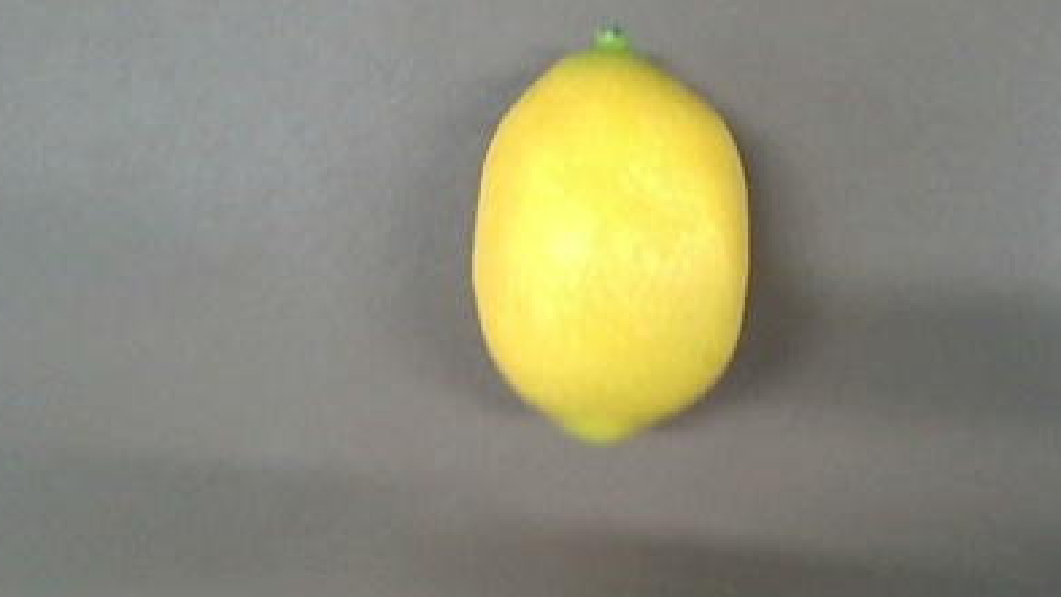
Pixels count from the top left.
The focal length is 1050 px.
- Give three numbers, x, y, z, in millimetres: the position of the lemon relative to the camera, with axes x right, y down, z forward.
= (9, -20, 219)
